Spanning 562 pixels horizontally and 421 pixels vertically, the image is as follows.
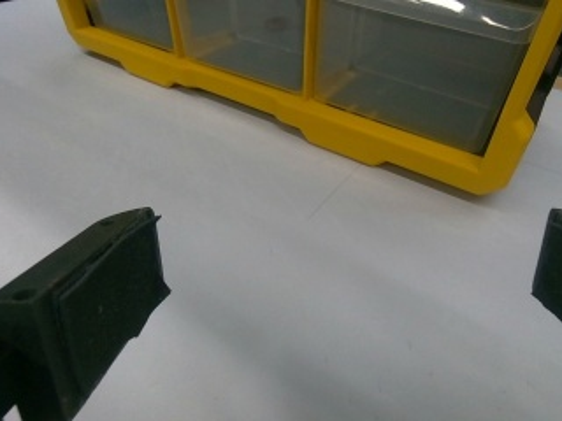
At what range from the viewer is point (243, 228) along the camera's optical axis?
205 mm

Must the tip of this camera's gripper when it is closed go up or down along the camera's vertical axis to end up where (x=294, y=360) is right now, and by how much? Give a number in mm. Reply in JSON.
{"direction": "down", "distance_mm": 53}

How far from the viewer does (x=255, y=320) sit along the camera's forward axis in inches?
6.49

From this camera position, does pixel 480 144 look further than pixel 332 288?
Yes

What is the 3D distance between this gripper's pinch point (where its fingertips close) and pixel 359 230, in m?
0.095

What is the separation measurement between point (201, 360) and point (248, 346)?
1.9 cm

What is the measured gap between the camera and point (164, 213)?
21.4cm

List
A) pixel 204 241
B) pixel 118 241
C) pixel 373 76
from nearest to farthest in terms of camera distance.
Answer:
pixel 118 241, pixel 204 241, pixel 373 76

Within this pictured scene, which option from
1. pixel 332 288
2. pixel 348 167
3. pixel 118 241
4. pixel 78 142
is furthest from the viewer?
pixel 78 142

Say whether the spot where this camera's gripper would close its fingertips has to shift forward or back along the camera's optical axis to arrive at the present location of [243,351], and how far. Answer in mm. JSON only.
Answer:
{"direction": "forward", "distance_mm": 43}

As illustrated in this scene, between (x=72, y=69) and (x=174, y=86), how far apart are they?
0.100 metres

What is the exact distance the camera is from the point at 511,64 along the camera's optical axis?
172 millimetres

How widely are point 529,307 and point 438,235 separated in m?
0.055

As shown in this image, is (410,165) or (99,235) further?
(410,165)

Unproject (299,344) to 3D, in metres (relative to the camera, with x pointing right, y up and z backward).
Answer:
(0.008, -0.055, -0.156)

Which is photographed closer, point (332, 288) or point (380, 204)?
point (332, 288)

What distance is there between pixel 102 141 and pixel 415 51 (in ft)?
0.677

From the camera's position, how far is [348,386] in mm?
143

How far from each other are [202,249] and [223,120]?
12.8 centimetres

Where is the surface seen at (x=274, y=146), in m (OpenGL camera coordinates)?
(-0.004, 0.044, -0.263)

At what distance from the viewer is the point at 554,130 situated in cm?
27.9

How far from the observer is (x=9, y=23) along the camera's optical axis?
1.414 feet

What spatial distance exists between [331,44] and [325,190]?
8.7cm

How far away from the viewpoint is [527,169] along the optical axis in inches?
9.53

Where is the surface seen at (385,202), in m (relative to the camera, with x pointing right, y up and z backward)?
(0.061, 0.005, -0.219)

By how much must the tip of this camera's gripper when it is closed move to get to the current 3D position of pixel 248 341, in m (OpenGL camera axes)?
(-0.032, -0.047, -0.047)

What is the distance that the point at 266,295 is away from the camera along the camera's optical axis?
0.570ft
